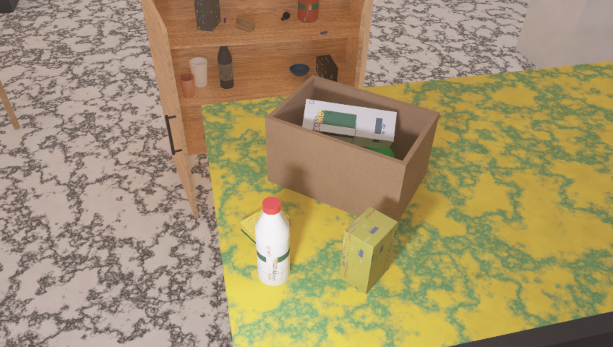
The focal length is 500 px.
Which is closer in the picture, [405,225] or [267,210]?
[267,210]

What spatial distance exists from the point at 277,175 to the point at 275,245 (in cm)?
28.3

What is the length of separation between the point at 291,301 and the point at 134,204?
50.75 inches

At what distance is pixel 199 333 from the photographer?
5.119 ft

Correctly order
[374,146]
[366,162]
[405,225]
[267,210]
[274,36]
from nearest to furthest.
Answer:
[267,210] → [366,162] → [405,225] → [374,146] → [274,36]

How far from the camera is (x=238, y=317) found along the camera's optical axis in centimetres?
85.2

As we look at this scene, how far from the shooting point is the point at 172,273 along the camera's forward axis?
1.734 metres

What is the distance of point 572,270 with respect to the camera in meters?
0.944

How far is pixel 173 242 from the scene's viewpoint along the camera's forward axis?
72.48 inches

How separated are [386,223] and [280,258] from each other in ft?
0.626

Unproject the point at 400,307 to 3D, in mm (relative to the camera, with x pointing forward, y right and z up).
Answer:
(874, 164, -234)

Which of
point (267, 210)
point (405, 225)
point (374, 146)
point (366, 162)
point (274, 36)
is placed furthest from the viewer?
point (274, 36)

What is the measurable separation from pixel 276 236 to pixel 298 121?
38.3cm

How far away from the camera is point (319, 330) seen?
2.747 ft

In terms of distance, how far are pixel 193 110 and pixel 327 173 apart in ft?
4.949

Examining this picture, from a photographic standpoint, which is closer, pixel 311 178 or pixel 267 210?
pixel 267 210

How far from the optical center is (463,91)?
1427 millimetres

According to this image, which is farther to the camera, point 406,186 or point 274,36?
point 274,36

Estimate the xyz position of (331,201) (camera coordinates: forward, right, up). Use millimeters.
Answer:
(1054, 52, -59)

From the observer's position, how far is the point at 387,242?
86.0cm

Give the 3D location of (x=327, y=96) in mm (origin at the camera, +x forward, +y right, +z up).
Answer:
(1143, 49, 176)

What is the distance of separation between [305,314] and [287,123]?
367mm

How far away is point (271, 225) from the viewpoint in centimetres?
81.5
